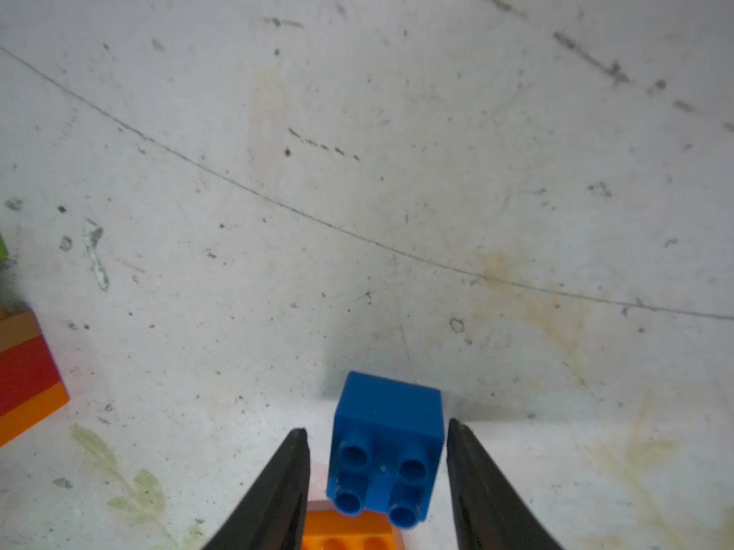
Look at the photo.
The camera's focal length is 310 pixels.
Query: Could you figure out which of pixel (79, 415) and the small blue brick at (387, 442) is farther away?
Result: The farther one is pixel (79, 415).
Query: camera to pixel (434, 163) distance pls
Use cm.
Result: About 8.3 centimetres.
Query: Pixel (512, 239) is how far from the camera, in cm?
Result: Looks like 8.6 centimetres.
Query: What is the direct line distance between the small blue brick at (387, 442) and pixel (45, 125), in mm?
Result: Close to 138 millimetres.
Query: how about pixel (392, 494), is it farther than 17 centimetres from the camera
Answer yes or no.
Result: no
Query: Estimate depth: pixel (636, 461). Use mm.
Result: Maybe 99 millimetres.
